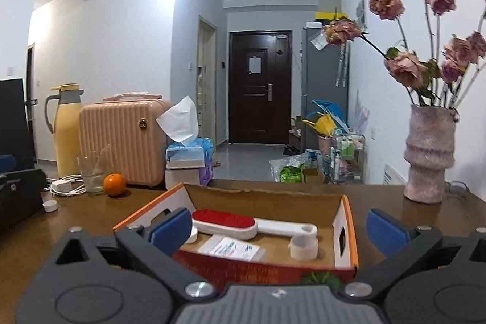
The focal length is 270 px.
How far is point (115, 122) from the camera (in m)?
0.623
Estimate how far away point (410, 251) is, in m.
0.071
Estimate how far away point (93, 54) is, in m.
2.675
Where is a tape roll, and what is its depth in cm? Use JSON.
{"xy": [302, 246], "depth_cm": 40.9}
